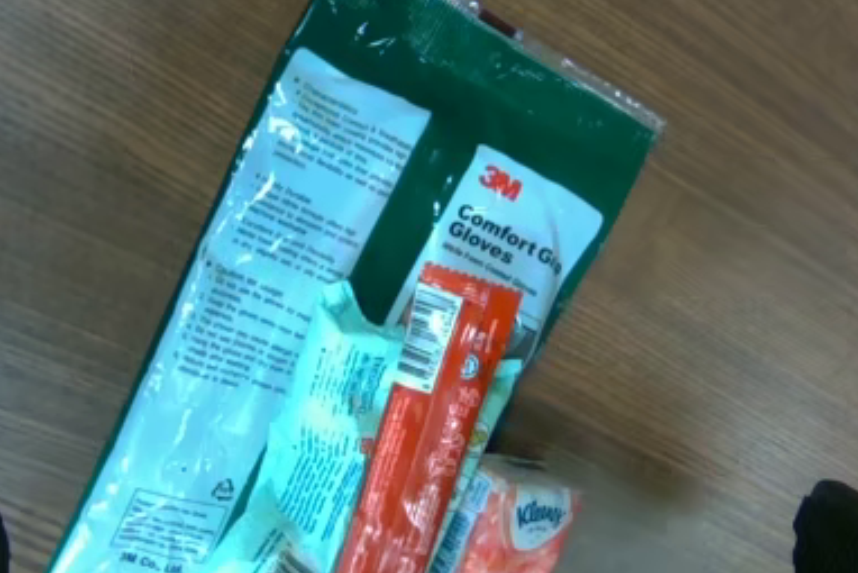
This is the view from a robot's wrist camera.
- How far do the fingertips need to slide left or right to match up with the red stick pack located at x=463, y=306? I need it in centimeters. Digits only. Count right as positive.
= +1.5
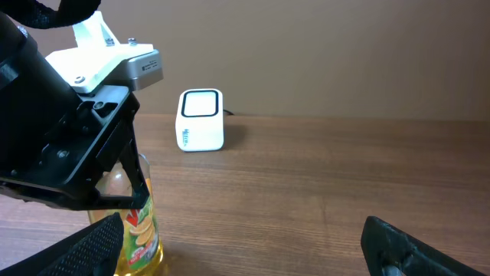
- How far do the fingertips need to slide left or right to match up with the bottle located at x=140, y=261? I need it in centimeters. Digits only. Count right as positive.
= -9.8
